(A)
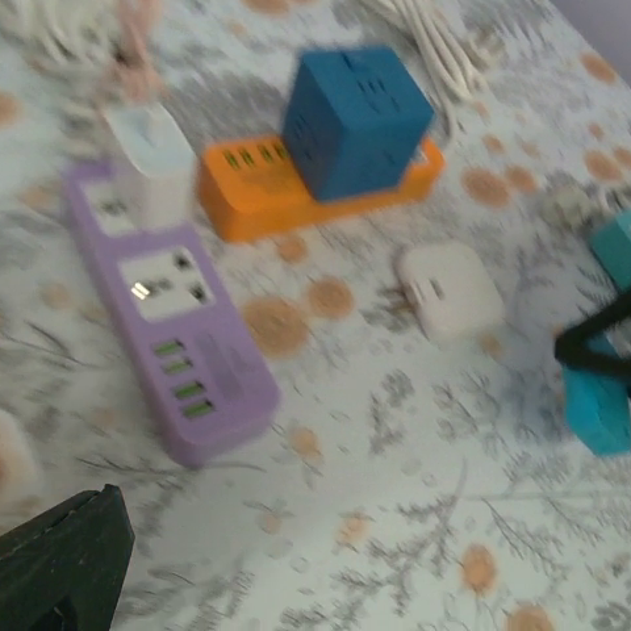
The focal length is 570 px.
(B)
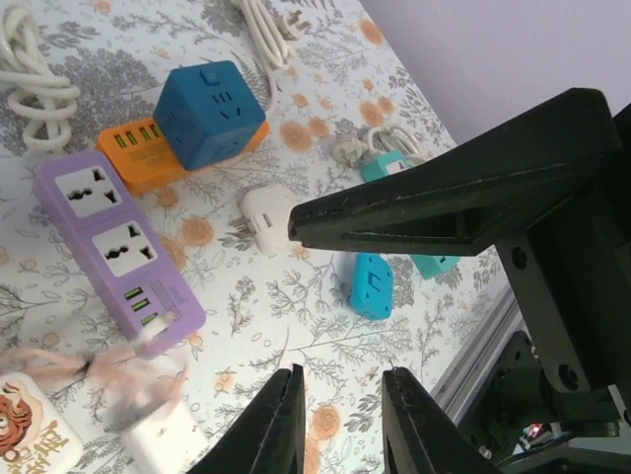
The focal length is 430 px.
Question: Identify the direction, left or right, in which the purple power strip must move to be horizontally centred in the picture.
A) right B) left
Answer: A)

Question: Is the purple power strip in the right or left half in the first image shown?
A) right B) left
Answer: B)

